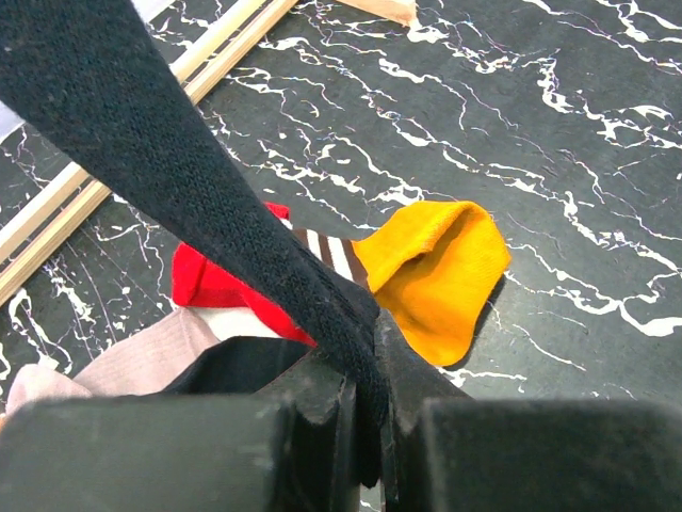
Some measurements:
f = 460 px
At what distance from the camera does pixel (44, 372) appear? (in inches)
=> Approximately 12.6 inches.
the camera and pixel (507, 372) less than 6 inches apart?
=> No.
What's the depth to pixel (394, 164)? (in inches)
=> Approximately 15.4 inches.
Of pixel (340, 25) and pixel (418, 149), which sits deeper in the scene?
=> Pixel (340, 25).
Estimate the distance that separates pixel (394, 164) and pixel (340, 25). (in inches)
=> Approximately 7.5 inches.
